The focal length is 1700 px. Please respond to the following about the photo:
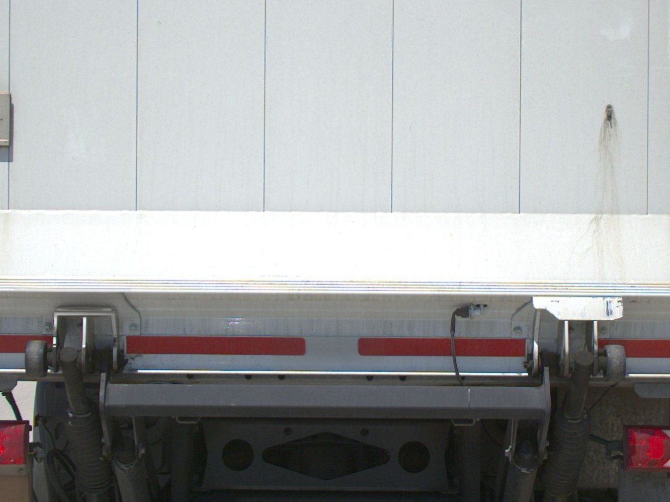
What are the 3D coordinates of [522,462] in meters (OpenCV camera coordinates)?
(0.75, 0.84, 6.82)

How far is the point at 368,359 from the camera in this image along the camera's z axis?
4442 millimetres

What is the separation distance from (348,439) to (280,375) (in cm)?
60

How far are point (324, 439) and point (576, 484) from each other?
112 cm

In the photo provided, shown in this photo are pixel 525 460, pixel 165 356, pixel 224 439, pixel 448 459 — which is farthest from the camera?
pixel 525 460

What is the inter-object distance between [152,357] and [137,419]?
7.57 feet

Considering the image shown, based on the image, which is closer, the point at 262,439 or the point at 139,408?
the point at 262,439

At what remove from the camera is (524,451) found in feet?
22.5

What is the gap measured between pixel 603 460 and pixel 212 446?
1.47 meters

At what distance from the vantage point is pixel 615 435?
19.1ft

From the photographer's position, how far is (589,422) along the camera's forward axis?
5783mm

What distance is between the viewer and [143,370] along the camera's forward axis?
185 inches

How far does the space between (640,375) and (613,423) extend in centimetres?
125

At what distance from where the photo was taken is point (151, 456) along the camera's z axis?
6947 millimetres

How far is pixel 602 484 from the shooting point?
19.1 feet

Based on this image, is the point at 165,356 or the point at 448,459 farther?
the point at 448,459

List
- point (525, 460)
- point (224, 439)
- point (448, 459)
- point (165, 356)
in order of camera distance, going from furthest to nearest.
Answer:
point (525, 460)
point (448, 459)
point (224, 439)
point (165, 356)

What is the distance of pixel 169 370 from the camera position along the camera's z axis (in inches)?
185

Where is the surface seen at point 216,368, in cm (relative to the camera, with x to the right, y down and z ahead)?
(-32, 32, 464)

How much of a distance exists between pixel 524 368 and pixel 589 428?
4.23 feet

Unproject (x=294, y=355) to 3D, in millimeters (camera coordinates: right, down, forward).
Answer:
(-111, 284, 4648)

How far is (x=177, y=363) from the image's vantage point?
15.2 feet

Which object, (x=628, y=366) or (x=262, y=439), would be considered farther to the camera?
(x=262, y=439)
